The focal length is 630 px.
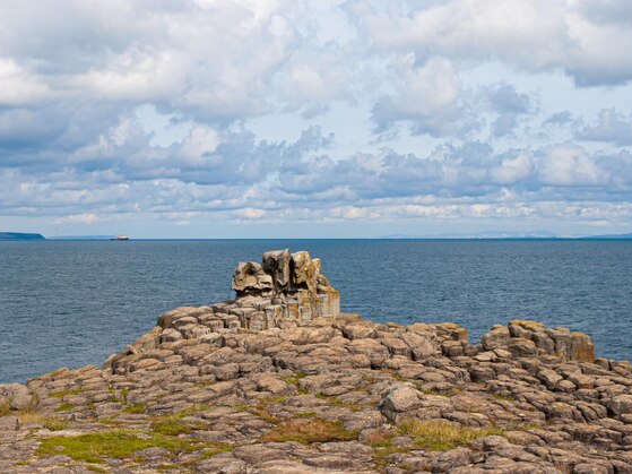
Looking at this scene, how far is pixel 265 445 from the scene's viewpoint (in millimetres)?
22915

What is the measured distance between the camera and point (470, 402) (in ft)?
96.2

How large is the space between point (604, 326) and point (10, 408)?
7057 centimetres

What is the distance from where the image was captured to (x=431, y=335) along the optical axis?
143 feet

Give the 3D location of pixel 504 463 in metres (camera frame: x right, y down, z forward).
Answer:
(6.22, 7.46, 20.95)

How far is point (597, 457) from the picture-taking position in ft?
76.8

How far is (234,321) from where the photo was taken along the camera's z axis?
46.1m

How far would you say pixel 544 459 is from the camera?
866 inches

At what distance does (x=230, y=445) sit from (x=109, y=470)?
5052 millimetres

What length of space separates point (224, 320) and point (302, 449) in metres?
24.6

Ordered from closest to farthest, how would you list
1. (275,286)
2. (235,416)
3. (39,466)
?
(39,466) → (235,416) → (275,286)

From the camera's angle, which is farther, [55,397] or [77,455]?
[55,397]

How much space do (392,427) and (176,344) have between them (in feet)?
63.6

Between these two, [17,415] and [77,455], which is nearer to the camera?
[77,455]

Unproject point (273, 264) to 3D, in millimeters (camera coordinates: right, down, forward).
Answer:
(-3758, 2390, 55271)

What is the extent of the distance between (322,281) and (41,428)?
3570 centimetres

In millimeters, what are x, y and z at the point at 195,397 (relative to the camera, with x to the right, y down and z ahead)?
(-5773, 7668, 30135)

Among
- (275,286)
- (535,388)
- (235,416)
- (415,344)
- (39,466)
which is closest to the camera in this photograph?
(39,466)

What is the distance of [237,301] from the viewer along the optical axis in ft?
172

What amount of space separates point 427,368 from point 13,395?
2248 centimetres

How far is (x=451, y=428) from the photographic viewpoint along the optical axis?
25.0 meters

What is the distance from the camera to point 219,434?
24.4 metres
